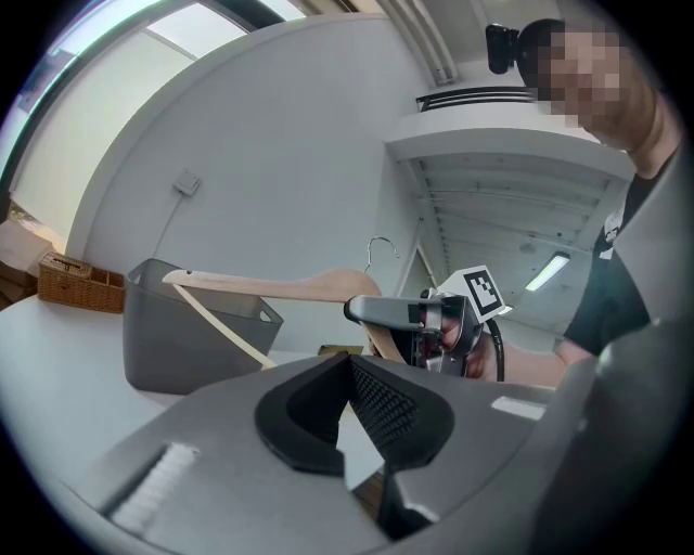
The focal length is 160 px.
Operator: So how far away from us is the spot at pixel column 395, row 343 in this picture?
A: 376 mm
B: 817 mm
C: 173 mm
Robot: C: 173 mm
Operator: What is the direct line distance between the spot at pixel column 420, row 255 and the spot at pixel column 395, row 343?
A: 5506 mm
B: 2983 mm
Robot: B: 2983 mm
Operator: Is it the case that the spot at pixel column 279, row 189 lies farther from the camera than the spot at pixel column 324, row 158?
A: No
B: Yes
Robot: A: No
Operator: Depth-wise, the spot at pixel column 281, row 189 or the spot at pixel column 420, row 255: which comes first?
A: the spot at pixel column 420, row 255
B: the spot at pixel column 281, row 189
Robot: B: the spot at pixel column 281, row 189
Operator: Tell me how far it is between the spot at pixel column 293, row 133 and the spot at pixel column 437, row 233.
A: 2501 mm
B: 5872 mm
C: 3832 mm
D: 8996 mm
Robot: A: 2501 mm
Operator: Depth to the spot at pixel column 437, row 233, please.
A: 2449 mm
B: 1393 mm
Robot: A: 2449 mm
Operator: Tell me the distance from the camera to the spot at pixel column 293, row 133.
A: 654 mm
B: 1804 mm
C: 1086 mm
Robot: A: 654 mm
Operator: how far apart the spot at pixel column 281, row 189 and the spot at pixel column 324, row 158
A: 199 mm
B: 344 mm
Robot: B: 344 mm
